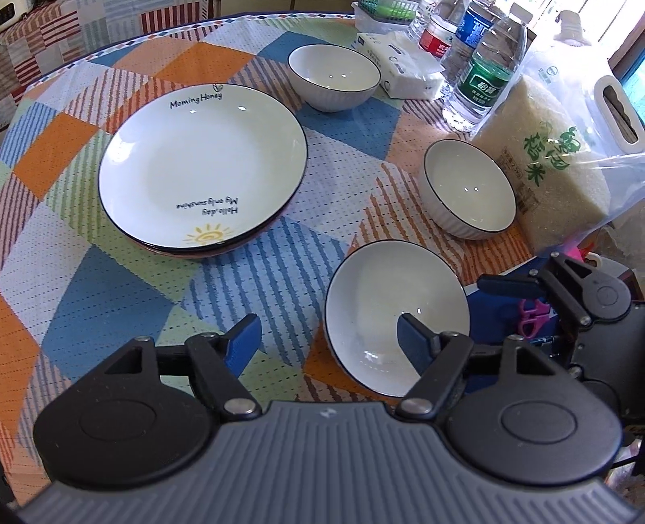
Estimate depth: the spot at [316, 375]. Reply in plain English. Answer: The estimated depth of the spot at [316, 375] from the camera is 235 millimetres.
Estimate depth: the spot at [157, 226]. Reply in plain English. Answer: The estimated depth of the spot at [157, 226] from the camera is 228 millimetres.
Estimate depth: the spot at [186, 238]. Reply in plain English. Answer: The estimated depth of the spot at [186, 238] from the camera is 226 millimetres.
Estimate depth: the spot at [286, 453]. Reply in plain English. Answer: The estimated depth of the spot at [286, 453] from the camera is 47 millimetres.
